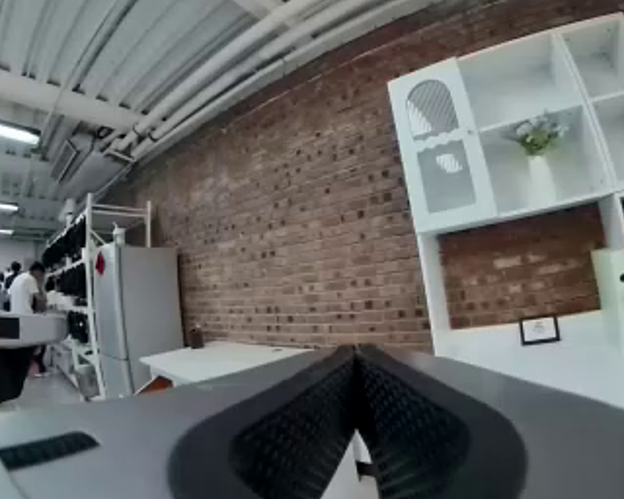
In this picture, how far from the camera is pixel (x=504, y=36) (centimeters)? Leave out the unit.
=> 103.1
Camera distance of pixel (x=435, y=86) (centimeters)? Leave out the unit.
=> 96.8
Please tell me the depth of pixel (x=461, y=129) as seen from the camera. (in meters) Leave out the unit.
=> 0.919
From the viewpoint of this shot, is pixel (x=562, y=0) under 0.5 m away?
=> No
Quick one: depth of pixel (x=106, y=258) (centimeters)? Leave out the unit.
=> 215.9
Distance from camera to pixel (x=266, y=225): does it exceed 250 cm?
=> No
